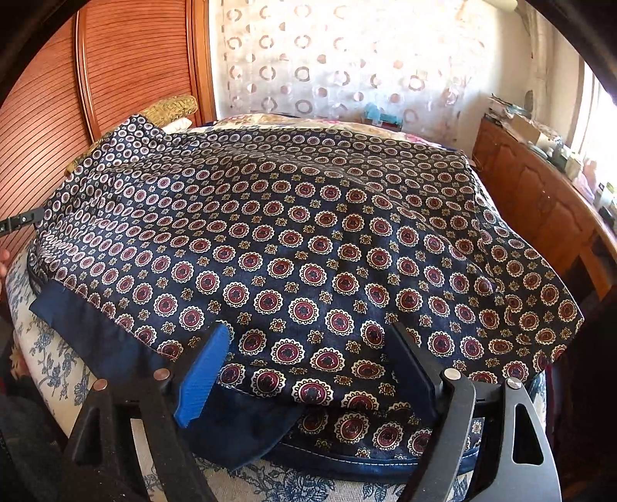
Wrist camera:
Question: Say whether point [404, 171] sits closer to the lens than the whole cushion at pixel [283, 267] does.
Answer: Nope.

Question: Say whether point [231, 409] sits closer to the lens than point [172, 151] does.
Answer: Yep.

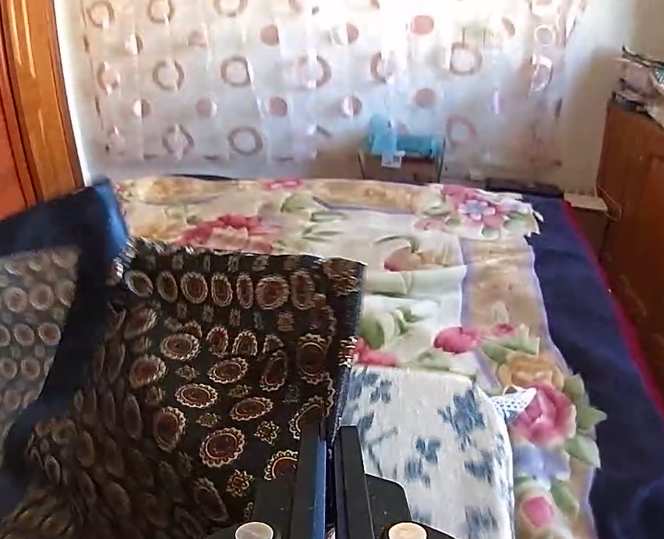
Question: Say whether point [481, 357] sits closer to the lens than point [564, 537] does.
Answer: Nope.

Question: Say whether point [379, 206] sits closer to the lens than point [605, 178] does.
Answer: Yep.

